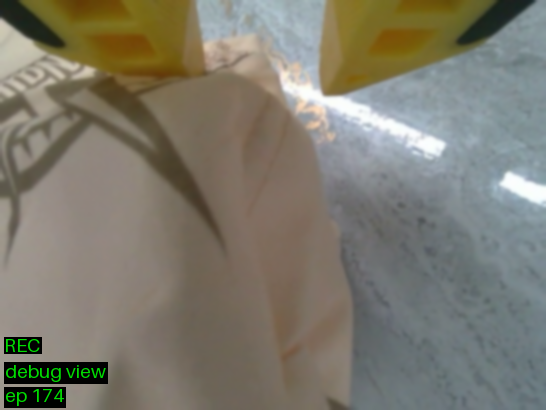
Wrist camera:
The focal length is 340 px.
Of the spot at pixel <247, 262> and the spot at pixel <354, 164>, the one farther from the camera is the spot at pixel <354, 164>.
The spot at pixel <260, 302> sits six centimetres from the camera.
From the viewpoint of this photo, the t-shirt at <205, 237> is six centimetres away.
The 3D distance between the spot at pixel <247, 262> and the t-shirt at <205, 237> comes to one centimetre.
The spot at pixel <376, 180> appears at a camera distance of twelve centimetres.
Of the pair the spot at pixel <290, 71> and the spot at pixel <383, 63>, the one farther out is the spot at pixel <290, 71>.
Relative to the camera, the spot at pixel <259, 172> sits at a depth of eight centimetres.
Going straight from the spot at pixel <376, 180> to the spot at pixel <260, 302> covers seven centimetres.
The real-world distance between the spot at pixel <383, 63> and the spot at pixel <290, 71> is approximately eight centimetres.
